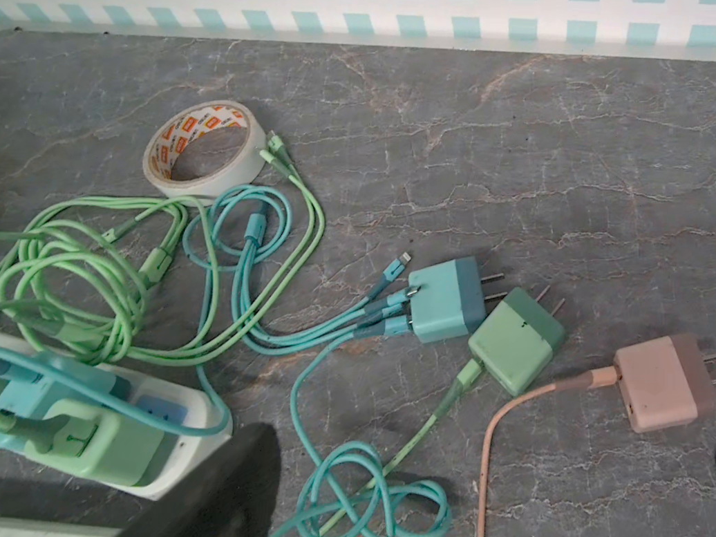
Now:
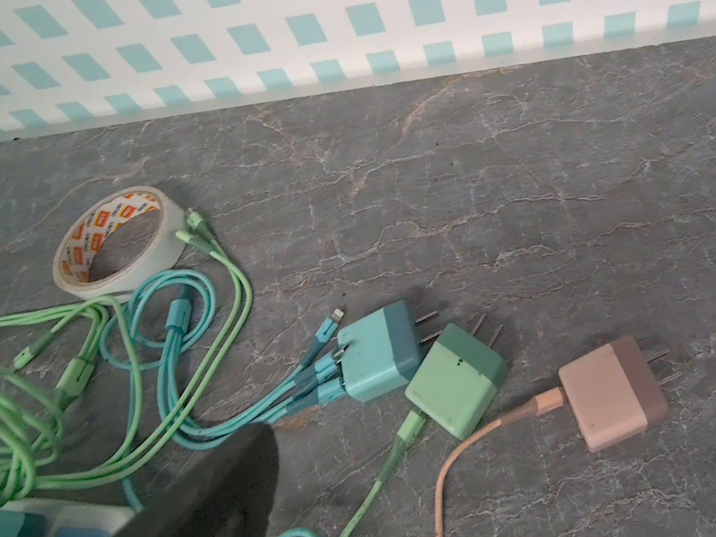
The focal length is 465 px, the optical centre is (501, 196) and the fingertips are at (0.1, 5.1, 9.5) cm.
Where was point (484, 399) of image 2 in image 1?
[541, 363]
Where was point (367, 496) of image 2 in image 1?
[421, 427]
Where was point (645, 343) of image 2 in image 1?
[701, 343]
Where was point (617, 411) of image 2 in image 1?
[668, 400]
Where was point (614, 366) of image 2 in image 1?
[671, 358]
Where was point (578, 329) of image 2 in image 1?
[634, 318]
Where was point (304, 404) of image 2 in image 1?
[368, 333]
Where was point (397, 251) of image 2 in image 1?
[466, 210]
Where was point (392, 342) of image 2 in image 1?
[461, 293]
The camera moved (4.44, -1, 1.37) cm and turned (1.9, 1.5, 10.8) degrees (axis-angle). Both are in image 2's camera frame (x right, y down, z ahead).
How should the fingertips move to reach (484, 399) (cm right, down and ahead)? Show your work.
In image 1: (541, 363)
Lens distortion: small
Without the rotation = (541, 363) rotated by (-1.9, -1.5, -10.8) degrees = (562, 371)
Shift in x = 562 - 484 = 78 px
Pixels from centre = 562 - 501 = 61 px
Depth = (focal length * move right - pixels from centre * move ahead) / shift = (465 * 4.44 - 61 * 1.37) / 78 = (2064.6 - 83.57) / 78 = 1981.03 / 78 = 25.4 cm
Right of the camera ~ -0.9 cm
Down from the camera ~ 10.4 cm
Offset = (right, down, depth) - fingertips = (-0.9, 10.4, 25.4) - (0.1, 5.1, 9.5) = (-1.0, 5.3, 15.9) cm
Between the fingers? no
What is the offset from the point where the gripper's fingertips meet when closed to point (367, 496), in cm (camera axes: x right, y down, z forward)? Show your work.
In image 1: (421, 427)
Lens distortion: small
Without the rotation = (421, 427) rotated by (-1.9, -1.5, -10.8) degrees = (454, 460)
Shift in x = 454 - 367 = 87 px
Pixels from centre = 454 - 501 = -47 px
Depth = (focal length * move right - pixels from centre * move ahead) / shift = (465 * 4.44 - (-47) * 1.37) / 87 = (2064.6 - (-64.39)) / 87 = 2128.99 / 87 = 24.5 cm
Right of the camera ~ -7.0 cm
Down from the camera ~ 14.9 cm
Offset = (right, down, depth) - fingertips = (-7.0, 14.9, 24.5) - (0.1, 5.1, 9.5) = (-7.1, 9.8, 15.0) cm
Between the fingers? no
